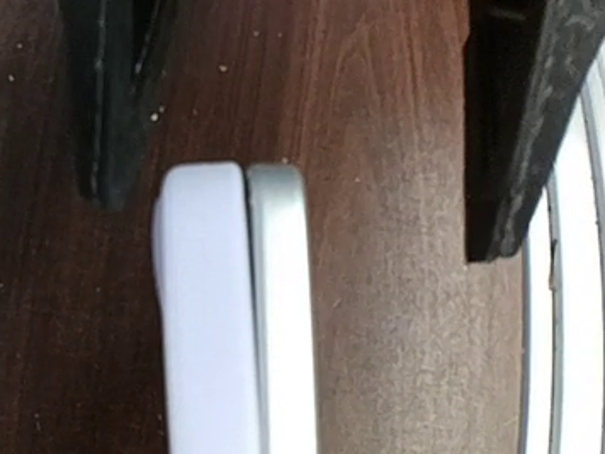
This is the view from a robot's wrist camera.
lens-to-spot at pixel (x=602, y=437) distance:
9.2 inches
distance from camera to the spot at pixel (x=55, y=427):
8.8 inches
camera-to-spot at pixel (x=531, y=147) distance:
3.5 inches
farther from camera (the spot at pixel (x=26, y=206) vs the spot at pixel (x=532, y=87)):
The spot at pixel (x=26, y=206)
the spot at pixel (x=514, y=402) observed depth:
9.4 inches
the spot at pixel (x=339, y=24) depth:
11.7 inches
